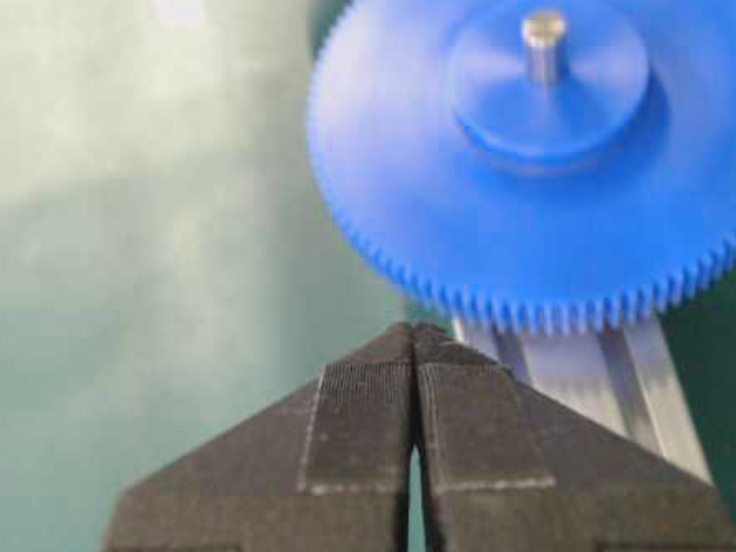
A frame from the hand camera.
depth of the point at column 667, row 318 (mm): 342
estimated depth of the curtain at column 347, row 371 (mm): Not in view.
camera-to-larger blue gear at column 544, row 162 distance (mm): 304
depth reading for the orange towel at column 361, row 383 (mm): Can't see any orange towel.
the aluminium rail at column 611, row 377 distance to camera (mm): 313
